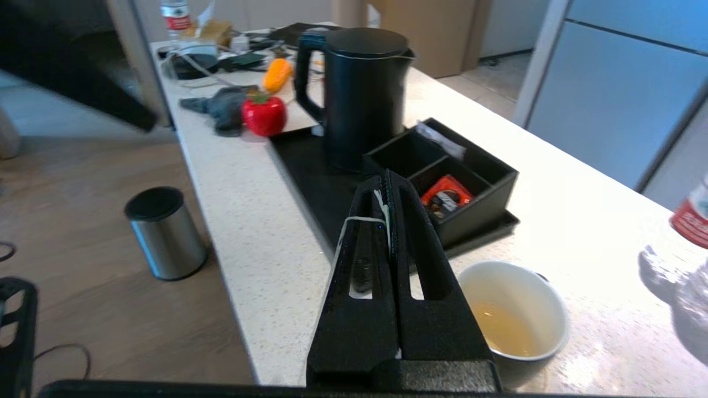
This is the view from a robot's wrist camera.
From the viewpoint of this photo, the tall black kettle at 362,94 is 50.3 cm away.
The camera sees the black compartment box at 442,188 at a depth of 46.7 cm.
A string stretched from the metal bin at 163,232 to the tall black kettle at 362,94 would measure 115.8 cm.
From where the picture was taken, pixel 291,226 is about 47.6 cm away.
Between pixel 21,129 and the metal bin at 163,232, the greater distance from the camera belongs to pixel 21,129.
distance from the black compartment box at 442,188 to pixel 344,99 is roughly 19.0 cm
